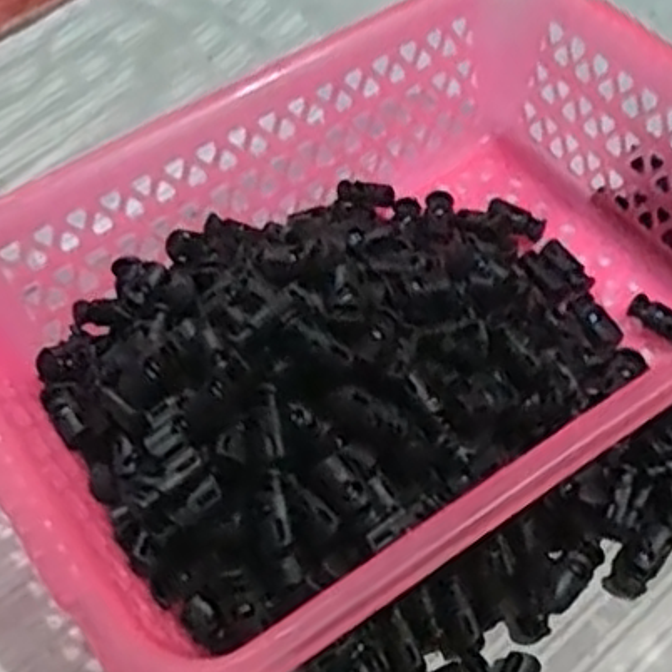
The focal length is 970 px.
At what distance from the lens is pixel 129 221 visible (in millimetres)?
399

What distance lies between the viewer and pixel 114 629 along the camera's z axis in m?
0.266

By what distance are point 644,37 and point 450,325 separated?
0.487ft

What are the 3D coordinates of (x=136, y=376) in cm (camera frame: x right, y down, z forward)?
(-6.9, 1.5, 34.0)

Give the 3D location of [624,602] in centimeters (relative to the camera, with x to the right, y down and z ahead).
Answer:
(10.2, 9.4, 33.4)

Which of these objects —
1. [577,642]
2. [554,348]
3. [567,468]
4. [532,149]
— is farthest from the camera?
[532,149]

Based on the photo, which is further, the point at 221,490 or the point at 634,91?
the point at 634,91

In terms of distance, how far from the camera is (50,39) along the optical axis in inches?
22.00

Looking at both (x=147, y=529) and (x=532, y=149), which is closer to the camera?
(x=147, y=529)

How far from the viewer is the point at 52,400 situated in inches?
14.49

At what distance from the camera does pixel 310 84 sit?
0.408m

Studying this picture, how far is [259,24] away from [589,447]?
352 mm

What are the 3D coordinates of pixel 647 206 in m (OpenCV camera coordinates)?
(0.133, -0.055, 0.415)

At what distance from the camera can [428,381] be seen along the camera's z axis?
33.3 cm

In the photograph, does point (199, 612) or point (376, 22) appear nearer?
point (199, 612)

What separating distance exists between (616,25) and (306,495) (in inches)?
9.45

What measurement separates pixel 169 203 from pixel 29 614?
170 millimetres

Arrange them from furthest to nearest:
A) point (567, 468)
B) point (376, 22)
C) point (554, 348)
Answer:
point (376, 22) → point (554, 348) → point (567, 468)

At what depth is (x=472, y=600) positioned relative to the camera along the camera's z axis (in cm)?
32.3

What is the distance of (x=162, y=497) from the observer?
0.989ft

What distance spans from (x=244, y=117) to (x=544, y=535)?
20.2 centimetres

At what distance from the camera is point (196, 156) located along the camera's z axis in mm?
398

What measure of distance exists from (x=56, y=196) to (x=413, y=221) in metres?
0.152
